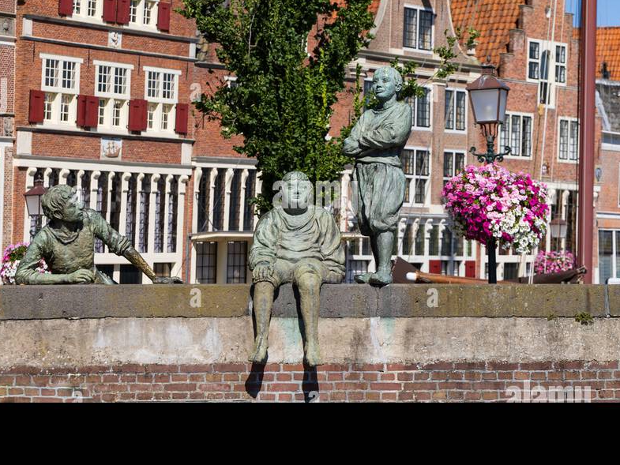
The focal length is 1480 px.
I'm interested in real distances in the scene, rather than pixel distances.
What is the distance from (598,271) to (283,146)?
67.5 feet

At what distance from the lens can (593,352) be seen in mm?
13288

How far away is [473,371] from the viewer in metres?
13.1

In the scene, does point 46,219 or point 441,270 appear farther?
point 441,270

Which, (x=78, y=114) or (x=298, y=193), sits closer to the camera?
(x=298, y=193)

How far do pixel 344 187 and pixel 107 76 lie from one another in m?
8.43

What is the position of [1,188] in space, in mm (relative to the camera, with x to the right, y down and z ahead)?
(-6988, -1001, 33587)

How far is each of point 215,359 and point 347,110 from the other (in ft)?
91.9

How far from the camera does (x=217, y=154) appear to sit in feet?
124

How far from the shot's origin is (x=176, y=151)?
36.9 m

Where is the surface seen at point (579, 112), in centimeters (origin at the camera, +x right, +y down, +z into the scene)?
(451, -201, 2484)

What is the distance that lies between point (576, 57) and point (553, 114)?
279 cm

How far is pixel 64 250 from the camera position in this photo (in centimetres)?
1264

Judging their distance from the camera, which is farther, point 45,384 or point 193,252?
point 193,252

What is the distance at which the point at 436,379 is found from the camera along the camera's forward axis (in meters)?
13.1

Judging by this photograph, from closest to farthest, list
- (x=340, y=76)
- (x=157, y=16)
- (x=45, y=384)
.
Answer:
(x=45, y=384) → (x=340, y=76) → (x=157, y=16)

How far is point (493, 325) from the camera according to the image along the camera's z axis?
13127mm

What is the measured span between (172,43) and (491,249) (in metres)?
19.2

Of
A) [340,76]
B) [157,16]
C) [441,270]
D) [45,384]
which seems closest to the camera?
[45,384]

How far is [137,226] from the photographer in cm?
3589

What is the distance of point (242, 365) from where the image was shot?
1267 cm

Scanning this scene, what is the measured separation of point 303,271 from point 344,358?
0.93 metres
